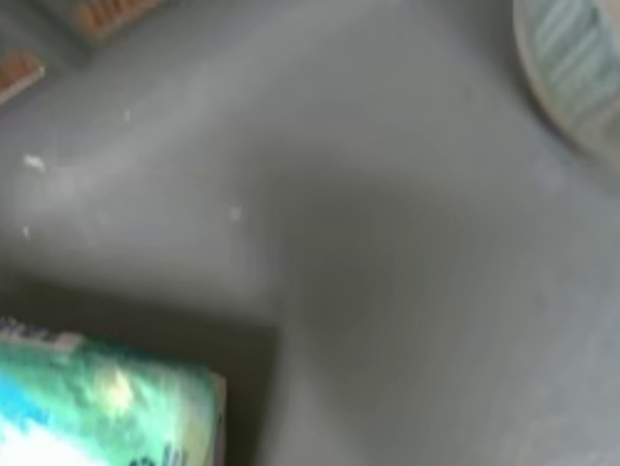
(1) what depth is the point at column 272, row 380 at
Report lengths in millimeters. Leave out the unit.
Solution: 158
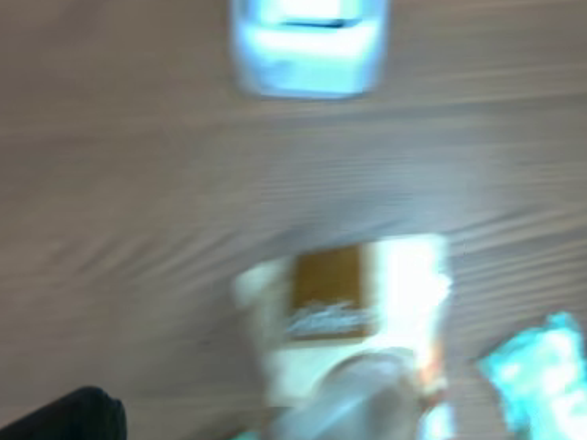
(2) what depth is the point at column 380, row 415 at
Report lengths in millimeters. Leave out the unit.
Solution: 336
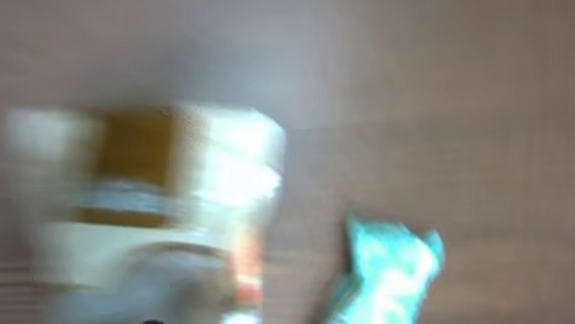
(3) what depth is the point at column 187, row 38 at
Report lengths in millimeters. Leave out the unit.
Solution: 329
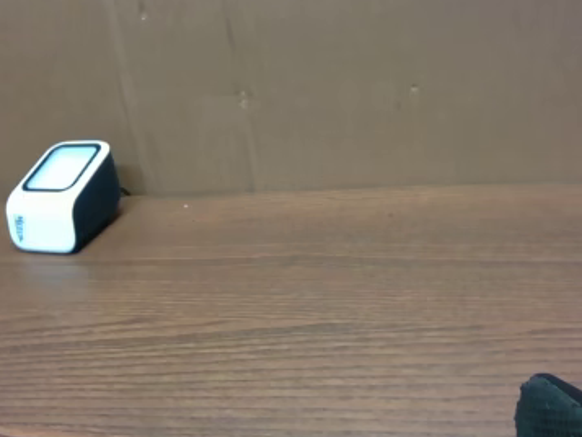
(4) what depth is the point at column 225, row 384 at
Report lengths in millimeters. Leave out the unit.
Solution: 368
